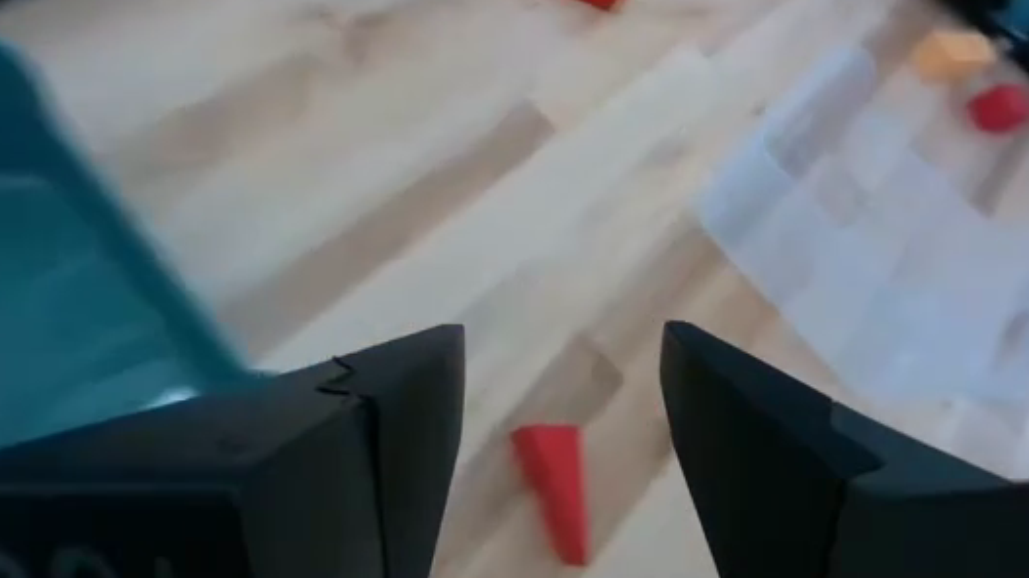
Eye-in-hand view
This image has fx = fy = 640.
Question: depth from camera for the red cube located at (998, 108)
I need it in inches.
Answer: 20.8

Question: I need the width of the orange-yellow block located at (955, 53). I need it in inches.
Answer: 1.6

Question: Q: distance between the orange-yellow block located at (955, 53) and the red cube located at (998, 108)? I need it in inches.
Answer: 2.3

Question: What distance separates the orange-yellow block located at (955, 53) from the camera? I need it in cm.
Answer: 53.0

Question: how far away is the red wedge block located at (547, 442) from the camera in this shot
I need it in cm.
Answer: 28.4

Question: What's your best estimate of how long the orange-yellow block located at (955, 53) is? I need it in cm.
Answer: 7.0

